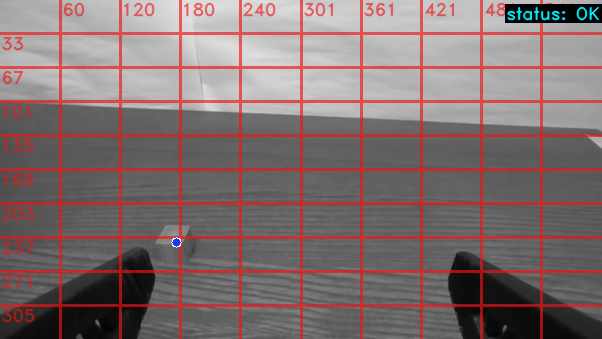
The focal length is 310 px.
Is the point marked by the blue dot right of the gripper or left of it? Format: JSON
{"answer": "left"}

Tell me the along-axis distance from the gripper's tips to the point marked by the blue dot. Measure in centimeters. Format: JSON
{"answer_cm": 15.4}

